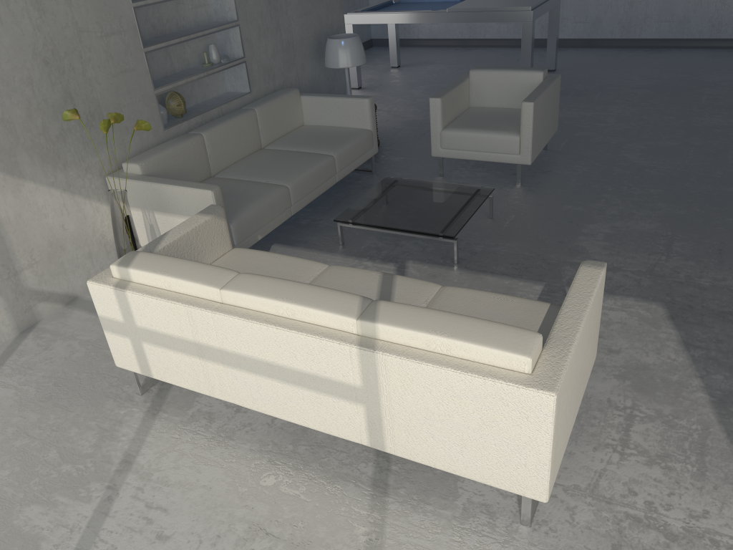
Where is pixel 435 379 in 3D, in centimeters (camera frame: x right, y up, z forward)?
(21, -32, 192)

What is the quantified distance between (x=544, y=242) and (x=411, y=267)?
81cm

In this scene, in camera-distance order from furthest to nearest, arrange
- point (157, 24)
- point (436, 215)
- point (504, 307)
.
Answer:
point (157, 24) > point (436, 215) > point (504, 307)

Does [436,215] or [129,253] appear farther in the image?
[436,215]

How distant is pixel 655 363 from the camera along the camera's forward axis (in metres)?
2.73

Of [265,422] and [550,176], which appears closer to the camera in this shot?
[265,422]

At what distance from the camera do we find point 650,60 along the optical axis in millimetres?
7354

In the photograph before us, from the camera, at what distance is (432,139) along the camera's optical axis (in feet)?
15.3

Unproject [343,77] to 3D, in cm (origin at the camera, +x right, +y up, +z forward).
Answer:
(-22, 183, 588)

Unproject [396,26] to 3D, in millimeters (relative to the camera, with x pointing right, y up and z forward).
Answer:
(372, 3105, 7946)

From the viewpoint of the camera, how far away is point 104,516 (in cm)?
227

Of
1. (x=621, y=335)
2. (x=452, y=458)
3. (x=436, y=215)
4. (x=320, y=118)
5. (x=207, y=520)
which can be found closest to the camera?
(x=452, y=458)

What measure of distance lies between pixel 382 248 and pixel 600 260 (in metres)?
1.25

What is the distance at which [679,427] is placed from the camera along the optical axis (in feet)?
7.86

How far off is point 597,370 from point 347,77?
3.47 meters

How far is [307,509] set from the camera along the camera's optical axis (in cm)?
221

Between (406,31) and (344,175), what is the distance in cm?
556

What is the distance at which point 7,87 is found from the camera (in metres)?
3.11

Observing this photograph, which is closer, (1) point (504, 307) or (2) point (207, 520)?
(2) point (207, 520)

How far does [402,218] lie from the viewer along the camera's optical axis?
376 centimetres

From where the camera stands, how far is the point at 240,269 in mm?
2979

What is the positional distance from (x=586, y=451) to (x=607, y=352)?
628 mm

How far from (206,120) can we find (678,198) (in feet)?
10.5
